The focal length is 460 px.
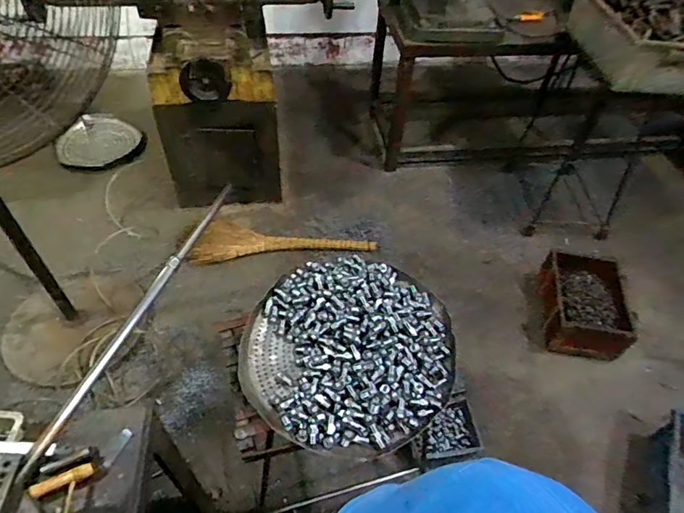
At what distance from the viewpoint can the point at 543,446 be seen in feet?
4.770

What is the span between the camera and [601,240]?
2118 millimetres

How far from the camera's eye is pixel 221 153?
1.913m

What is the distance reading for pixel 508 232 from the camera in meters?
2.028

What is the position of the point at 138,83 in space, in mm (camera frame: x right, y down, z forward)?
(-1071, -911, 2450)

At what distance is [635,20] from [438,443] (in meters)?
1.355

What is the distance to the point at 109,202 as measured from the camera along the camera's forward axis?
6.547ft

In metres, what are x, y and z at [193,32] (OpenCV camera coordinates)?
(-0.531, -0.803, 1.665)

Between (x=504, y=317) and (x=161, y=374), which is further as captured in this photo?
(x=504, y=317)

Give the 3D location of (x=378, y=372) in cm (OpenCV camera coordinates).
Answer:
(6.4, 20.3, 81.6)

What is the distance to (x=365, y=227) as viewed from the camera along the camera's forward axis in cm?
204.5

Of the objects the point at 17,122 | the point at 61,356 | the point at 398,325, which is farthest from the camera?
the point at 61,356

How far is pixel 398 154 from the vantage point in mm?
2394

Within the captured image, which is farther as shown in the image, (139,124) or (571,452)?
(139,124)

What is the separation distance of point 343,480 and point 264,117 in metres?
1.322

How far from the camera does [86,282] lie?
1.680m

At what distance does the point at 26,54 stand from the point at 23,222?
1.105 m

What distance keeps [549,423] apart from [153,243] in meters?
1.690

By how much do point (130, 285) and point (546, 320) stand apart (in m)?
1.523

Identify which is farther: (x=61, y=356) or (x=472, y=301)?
(x=472, y=301)

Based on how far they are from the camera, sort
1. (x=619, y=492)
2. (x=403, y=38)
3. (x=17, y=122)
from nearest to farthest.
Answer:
(x=17, y=122)
(x=619, y=492)
(x=403, y=38)

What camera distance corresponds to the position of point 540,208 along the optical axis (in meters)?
2.108

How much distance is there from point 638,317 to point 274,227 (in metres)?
1.472
